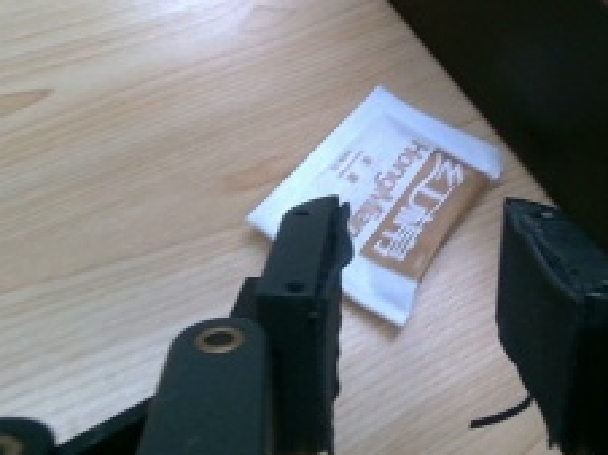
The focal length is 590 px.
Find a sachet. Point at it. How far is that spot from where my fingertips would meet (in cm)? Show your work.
Where the fingertips would meet: at (421, 254), depth ≈ 11.4 cm
Sachet: at (380, 200), depth ≈ 16.8 cm
Ahead = object depth − fingertip depth = 16.8 − 11.4 = 5.4 cm
Right of the fingertips ≈ -0.7 cm
Down from the fingertips ≈ -1.2 cm
Distance = √(ahead² + right² + down²) = √(5.4² + (-0.7)² + (-1.2)²) = 5.6 cm
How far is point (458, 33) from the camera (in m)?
0.186
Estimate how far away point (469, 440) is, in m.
0.144
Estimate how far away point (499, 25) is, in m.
0.168
